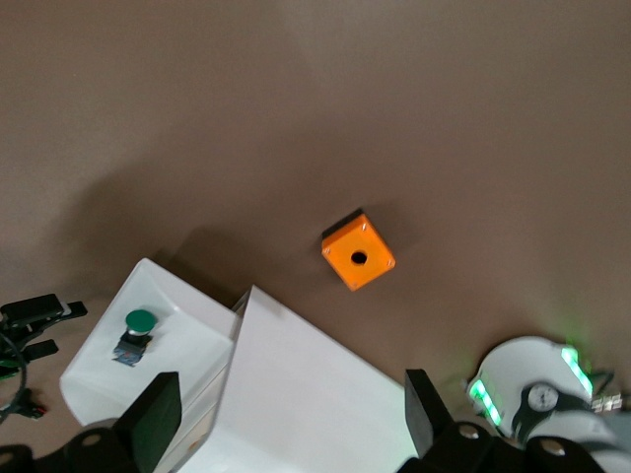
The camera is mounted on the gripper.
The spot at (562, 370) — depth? 59 cm
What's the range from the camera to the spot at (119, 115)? 51 cm
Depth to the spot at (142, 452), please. 12 cm
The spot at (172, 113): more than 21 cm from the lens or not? Yes
